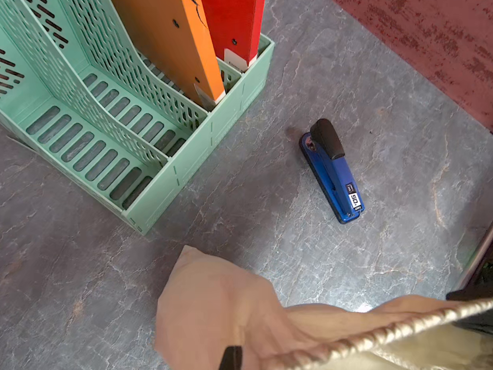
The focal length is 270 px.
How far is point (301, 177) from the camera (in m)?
0.446
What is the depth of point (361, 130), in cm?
49.1
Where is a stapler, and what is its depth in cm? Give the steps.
Pixel: (321, 143)
Opposite edges: (311, 127), (356, 217)
Size in the image = sqrt((356 - 311)^2 + (217 - 127)^2) = 101 px
True size: about 14.8 cm
Depth = focal length * true size / size in the image = 270 * 14.8 / 101 = 39.6 cm
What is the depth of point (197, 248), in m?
0.389
